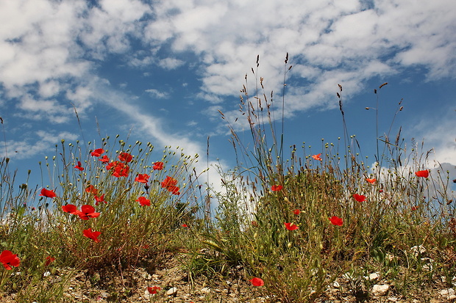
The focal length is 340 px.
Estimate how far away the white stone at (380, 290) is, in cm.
251.4
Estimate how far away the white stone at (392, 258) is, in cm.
285.2
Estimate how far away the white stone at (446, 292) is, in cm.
251.8
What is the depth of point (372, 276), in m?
2.67
